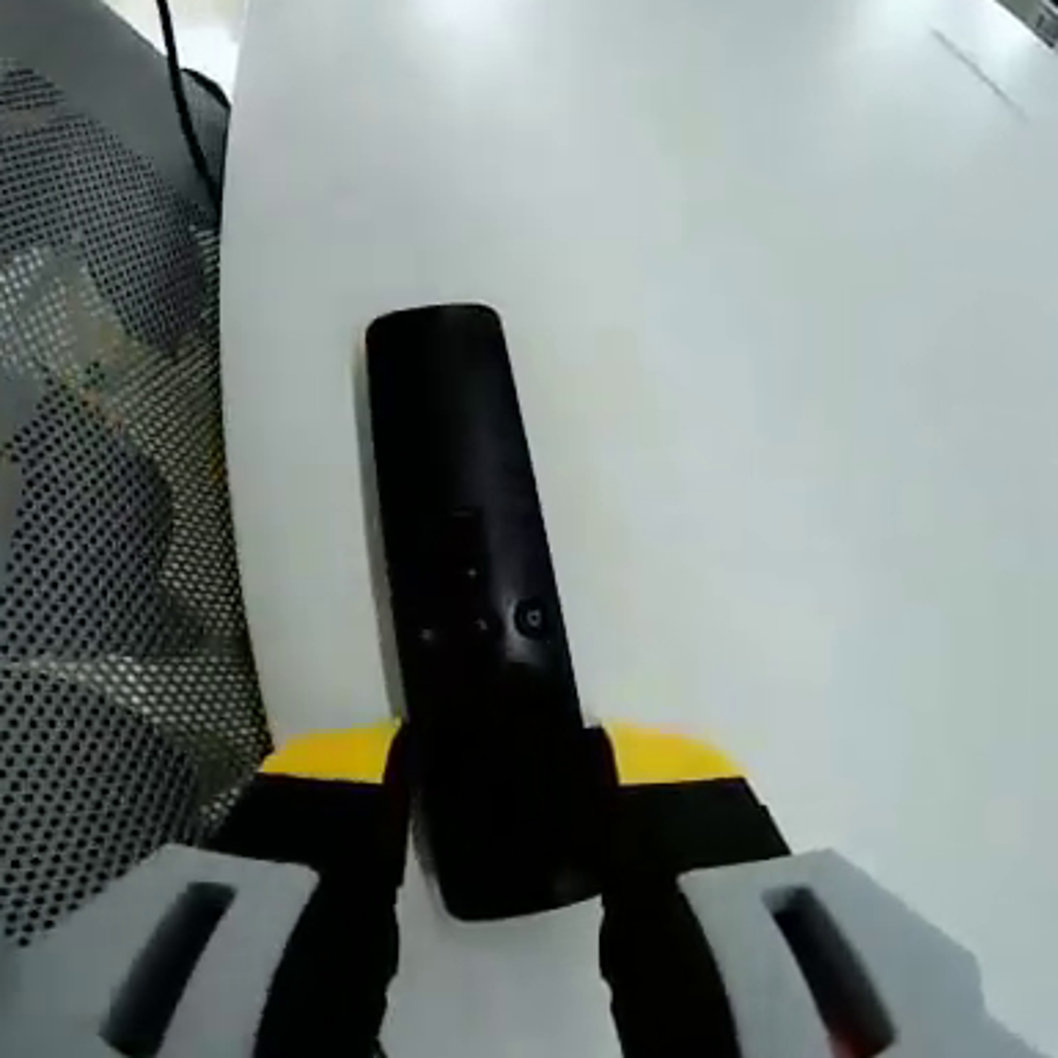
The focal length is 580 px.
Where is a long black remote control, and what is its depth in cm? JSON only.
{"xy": [496, 724], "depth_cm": 11.4}
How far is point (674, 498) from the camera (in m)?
0.148
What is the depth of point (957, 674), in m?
0.126
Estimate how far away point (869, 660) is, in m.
0.130
